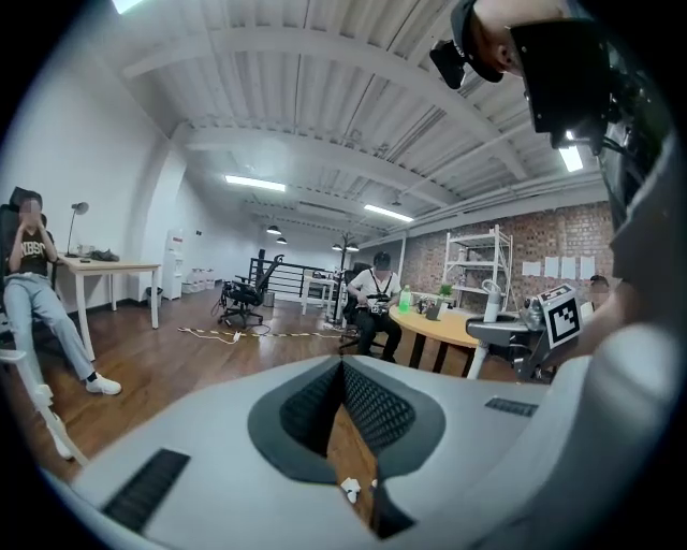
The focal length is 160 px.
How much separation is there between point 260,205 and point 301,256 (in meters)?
2.455

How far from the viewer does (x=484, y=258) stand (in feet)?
8.770

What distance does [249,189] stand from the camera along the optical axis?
4111 mm

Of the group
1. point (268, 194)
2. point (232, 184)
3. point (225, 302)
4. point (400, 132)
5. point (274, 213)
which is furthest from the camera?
point (274, 213)

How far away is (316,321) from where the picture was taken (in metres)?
3.069

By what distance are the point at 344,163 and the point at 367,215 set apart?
2.457 metres

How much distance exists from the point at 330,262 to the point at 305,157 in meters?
3.697

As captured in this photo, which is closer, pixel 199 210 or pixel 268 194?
pixel 199 210

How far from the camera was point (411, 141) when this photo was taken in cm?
201.0

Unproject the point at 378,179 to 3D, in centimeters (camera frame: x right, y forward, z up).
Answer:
(63.8, 273.4, 168.9)

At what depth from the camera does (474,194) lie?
2.930m

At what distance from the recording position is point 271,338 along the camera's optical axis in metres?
1.991

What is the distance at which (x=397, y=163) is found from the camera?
2649mm

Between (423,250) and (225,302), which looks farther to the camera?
(423,250)

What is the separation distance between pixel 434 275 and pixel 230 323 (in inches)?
181.14

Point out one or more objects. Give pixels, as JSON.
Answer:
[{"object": "trash scrap", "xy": [349, 489]}]

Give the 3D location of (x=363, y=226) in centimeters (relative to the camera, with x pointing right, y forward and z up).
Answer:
(71.1, 577.2, 164.3)

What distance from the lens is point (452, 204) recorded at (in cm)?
308.3
